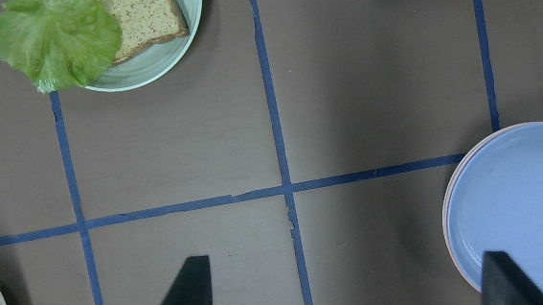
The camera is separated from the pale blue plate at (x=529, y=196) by 49.6 cm.
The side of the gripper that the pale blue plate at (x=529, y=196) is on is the right.
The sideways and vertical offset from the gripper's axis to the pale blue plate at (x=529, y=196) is 23.1 cm to the right and 8.2 cm down.
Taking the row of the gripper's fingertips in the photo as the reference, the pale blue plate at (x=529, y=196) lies above it.
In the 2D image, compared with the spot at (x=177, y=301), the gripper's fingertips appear higher.
